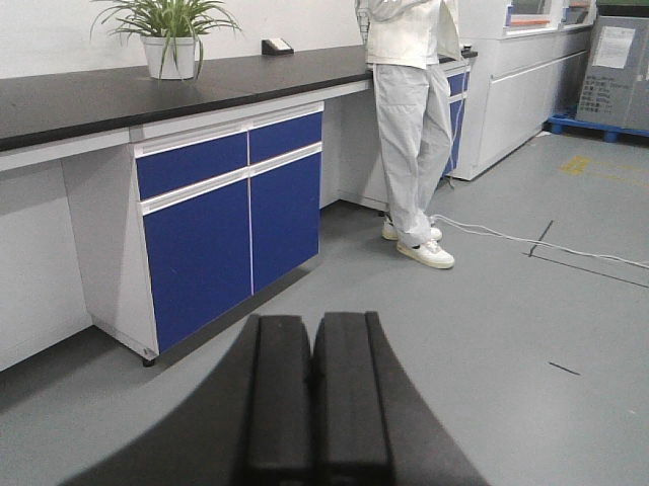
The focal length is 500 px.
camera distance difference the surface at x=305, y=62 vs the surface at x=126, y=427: 0.91 m
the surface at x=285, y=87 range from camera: 1.55 m
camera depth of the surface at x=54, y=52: 1.68 m
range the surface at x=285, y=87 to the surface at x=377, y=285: 0.84 m
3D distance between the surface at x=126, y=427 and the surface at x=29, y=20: 1.26 m
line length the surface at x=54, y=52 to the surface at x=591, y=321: 2.03 m
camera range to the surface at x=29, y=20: 1.59 m
